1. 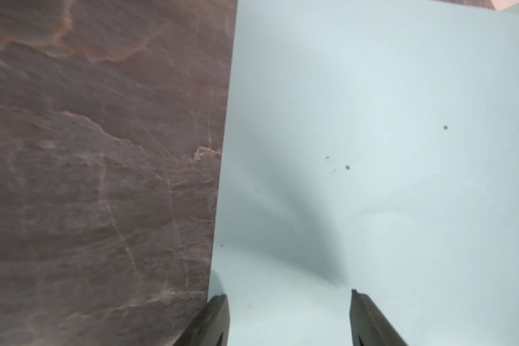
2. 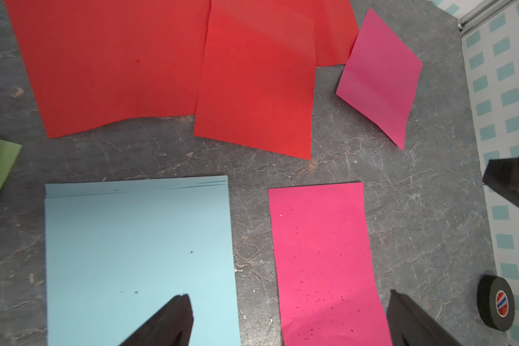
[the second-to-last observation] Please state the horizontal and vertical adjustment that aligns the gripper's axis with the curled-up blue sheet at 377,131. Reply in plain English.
Translate 0.044 m to the right and 0.062 m up.

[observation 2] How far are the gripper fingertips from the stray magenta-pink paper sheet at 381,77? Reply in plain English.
It's 0.396 m.

